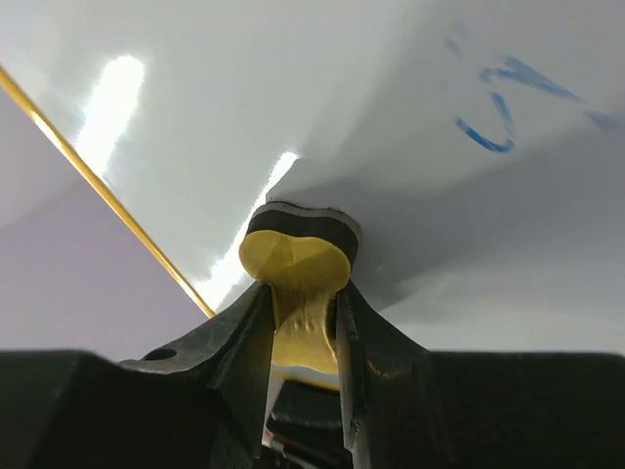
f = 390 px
From the camera's point of view, which is nearer: the spot at column 211, row 346 or the yellow eraser at column 294, row 269?

spot at column 211, row 346

How far is the yellow eraser at column 294, row 269 away from the spot at column 211, row 346, in centimeters? Digits only.

4.4

Estimate how far from the lens the spot at column 394, row 267 is. Give it in centimeters. Digits only.

13.8

